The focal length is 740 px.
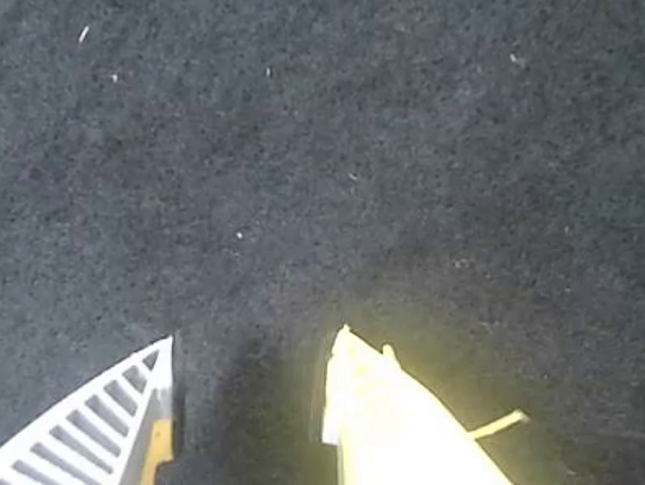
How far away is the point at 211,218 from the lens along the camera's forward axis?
136 mm

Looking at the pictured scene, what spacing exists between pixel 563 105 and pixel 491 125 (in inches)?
0.49

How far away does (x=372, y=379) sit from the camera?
0.373 ft

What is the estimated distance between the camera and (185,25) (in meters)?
0.141

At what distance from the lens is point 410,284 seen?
13.3 centimetres

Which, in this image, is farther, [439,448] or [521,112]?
[521,112]

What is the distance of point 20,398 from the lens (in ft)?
0.442

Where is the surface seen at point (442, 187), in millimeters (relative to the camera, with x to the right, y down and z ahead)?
(21, -10, 135)

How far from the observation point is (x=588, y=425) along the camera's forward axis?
130 mm

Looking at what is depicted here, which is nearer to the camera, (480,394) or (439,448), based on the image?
(439,448)

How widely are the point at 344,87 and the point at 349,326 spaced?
4.4cm

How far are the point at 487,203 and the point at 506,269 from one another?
1.2 centimetres

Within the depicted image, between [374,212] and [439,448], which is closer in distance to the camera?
[439,448]

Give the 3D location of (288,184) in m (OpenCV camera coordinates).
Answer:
(-0.006, -0.011, 0.136)

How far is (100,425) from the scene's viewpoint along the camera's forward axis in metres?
0.100

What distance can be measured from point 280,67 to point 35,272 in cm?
6.0

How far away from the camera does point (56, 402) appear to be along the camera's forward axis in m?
0.134

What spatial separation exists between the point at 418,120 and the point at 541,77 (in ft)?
0.073

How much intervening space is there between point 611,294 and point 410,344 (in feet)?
0.114

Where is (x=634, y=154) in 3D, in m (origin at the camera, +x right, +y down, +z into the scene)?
(0.053, -0.015, 0.134)

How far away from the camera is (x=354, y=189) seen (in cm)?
13.6
